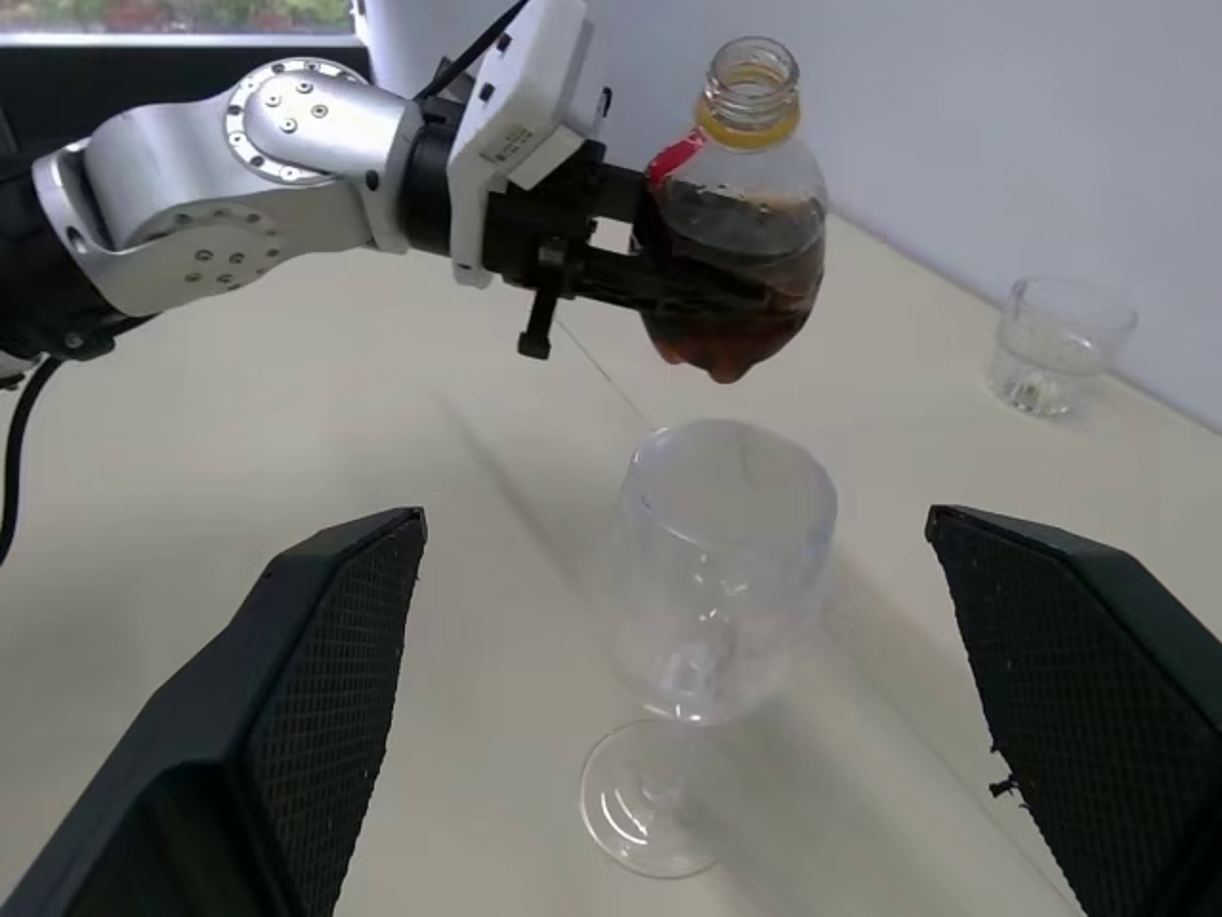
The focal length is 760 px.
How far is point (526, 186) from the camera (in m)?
0.23
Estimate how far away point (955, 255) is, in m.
0.72
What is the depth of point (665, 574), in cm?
21.5
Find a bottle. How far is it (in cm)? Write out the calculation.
Pixel: (736, 190)
Opposite edges: (657, 209), (825, 211)
Apparent size = sqrt((825 - 657)^2 + (211 - 209)^2) = 168 px
Real size ≈ 5.8 cm
Depth = focal length * real size / apparent size = 760 * 5.8 / 168 = 26.2 cm
